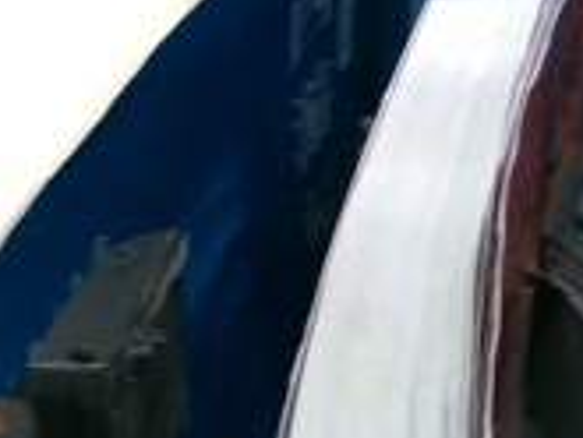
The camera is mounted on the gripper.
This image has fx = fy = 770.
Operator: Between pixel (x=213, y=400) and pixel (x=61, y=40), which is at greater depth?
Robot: pixel (x=213, y=400)
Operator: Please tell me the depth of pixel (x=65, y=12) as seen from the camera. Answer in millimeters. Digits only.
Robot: 127
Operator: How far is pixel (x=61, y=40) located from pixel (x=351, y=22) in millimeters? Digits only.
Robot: 101
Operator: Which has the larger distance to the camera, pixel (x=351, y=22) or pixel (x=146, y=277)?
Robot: pixel (x=351, y=22)
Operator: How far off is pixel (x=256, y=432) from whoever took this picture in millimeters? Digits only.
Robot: 192
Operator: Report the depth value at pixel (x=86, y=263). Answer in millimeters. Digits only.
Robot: 101
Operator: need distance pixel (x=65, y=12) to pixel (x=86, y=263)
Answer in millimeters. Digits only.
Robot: 49
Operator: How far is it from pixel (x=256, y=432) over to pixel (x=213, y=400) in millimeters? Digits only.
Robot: 33
